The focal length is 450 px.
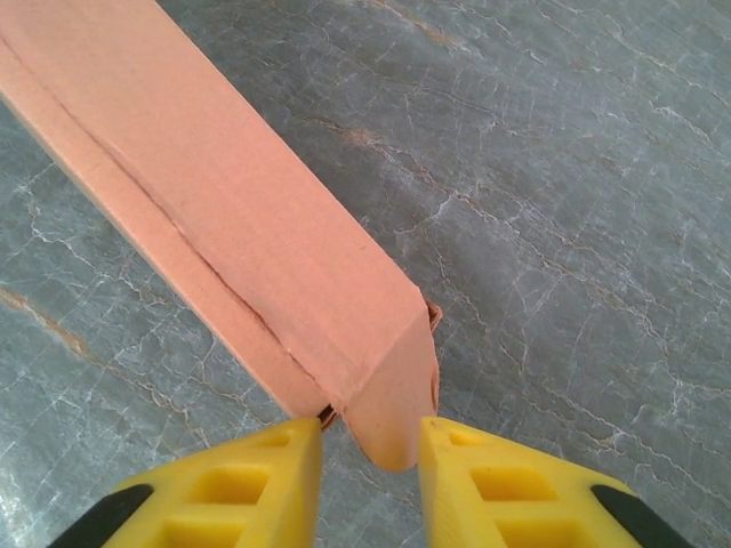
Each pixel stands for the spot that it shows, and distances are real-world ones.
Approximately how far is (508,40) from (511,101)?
0.174ft

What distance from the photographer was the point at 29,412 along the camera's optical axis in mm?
174

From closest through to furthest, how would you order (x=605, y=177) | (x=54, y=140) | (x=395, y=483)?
(x=54, y=140) → (x=395, y=483) → (x=605, y=177)

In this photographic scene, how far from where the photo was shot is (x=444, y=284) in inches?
8.68

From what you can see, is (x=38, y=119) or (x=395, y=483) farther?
(x=395, y=483)

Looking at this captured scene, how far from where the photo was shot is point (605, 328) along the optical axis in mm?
224

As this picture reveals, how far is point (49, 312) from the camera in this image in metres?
0.19

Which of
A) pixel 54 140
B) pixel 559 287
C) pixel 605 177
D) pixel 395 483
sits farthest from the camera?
pixel 605 177

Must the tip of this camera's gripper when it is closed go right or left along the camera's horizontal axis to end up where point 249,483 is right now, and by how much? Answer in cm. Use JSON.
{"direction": "left", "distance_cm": 2.0}

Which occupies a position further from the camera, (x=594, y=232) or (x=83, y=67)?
(x=594, y=232)

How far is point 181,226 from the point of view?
0.297 feet

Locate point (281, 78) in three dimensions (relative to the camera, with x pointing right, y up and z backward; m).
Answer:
(-0.051, 0.111, -0.256)

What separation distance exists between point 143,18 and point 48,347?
14.6cm

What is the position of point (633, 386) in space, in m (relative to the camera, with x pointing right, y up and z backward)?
(0.127, -0.056, -0.214)

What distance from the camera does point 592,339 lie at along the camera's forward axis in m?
0.22

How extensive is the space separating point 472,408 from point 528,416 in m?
0.03

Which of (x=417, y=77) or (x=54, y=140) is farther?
(x=417, y=77)

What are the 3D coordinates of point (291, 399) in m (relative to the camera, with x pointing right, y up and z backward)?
(-0.017, -0.028, -0.095)

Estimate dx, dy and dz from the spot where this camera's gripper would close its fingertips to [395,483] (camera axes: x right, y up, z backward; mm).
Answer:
(10, -53, -90)

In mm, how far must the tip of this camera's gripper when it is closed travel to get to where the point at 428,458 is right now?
15

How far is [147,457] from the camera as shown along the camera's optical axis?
0.571 feet

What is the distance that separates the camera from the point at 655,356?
22.1 cm

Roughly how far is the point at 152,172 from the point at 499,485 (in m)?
0.09

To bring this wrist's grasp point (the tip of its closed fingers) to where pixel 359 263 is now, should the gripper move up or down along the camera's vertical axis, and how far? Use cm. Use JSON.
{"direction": "up", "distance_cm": 3.7}

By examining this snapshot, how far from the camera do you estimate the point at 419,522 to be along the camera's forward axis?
0.18 meters

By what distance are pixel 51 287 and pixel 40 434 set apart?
0.202 feet
